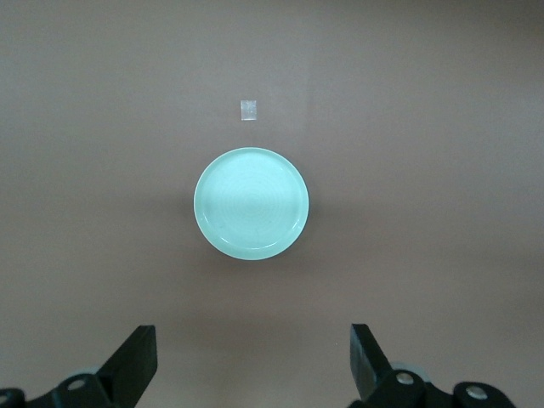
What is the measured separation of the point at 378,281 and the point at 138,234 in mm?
421

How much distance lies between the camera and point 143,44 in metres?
0.49

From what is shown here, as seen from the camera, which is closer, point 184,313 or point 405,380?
point 405,380

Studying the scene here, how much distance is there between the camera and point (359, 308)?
1.929 feet

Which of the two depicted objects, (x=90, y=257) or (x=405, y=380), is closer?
(x=405, y=380)

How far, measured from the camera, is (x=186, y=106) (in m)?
0.51

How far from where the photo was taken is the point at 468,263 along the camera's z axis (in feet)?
1.90

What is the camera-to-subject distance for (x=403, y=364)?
601 mm

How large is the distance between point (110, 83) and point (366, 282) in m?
0.53

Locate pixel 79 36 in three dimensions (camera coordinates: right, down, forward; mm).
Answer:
(-289, -253, 484)

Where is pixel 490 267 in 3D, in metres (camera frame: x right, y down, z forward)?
(0.385, 0.106, 0.582)

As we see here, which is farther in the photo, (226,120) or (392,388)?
(226,120)

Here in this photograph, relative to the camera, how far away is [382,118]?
0.53 m

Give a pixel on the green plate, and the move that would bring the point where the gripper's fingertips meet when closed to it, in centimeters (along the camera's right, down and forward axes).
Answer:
(252,204), offset (-2.7, -6.8, 37.9)

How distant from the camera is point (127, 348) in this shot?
0.13m

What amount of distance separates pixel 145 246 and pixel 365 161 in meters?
0.39

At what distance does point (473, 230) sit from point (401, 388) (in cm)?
55.9

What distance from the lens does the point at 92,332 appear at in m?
0.58
